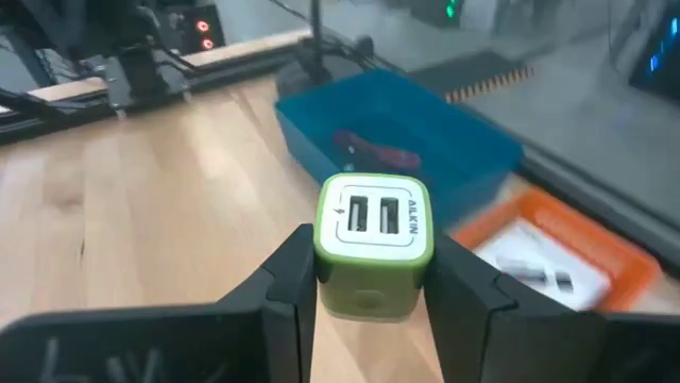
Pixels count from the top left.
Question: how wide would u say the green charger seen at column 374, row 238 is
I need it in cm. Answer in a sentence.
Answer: The true width of the green charger seen at column 374, row 238 is 3.0 centimetres.

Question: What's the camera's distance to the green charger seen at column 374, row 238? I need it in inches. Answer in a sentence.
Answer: The distance between the lens and the green charger seen at column 374, row 238 is 3.6 inches.

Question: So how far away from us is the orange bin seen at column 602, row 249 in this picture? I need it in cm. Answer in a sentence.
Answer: Measured from the camera, the orange bin seen at column 602, row 249 is 29.2 centimetres away.

